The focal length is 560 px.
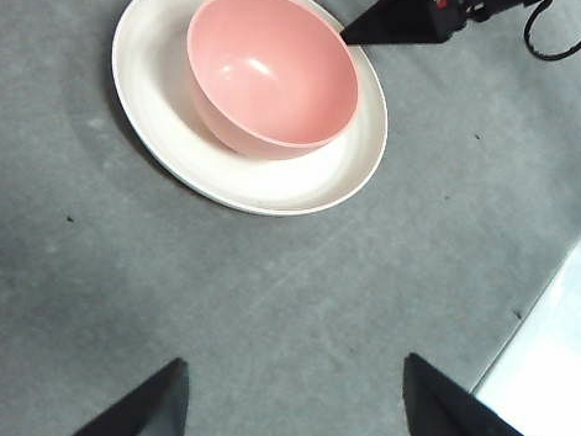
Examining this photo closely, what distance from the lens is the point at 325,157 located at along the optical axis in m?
0.42

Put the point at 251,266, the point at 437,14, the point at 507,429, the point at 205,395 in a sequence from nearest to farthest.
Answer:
1. the point at 507,429
2. the point at 205,395
3. the point at 251,266
4. the point at 437,14

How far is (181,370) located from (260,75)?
1.119 feet

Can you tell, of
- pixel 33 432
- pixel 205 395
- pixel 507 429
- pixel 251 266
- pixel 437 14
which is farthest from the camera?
pixel 437 14

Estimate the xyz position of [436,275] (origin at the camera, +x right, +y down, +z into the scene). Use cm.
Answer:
(11.0, 4.4, 42.2)

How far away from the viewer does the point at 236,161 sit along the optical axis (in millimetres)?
391

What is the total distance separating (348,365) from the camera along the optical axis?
1.190ft

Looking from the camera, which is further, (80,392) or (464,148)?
(464,148)

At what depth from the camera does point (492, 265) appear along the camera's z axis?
1.470 ft

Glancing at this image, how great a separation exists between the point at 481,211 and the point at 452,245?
0.169 feet

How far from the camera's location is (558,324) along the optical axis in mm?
446

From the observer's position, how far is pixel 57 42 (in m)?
0.38

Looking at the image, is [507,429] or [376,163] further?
[376,163]

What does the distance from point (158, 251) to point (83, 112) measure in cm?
10.4

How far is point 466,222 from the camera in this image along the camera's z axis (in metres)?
0.46

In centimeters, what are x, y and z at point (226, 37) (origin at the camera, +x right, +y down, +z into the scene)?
(-4.5, -12.6, 39.8)

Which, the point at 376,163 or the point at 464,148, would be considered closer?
the point at 376,163

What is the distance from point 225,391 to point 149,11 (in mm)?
259

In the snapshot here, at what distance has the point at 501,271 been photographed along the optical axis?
17.66 inches

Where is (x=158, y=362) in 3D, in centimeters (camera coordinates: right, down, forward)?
(-7.5, 8.3, 31.7)

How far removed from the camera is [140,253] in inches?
13.37

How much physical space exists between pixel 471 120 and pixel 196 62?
263 mm

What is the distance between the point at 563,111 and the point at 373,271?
31.2cm
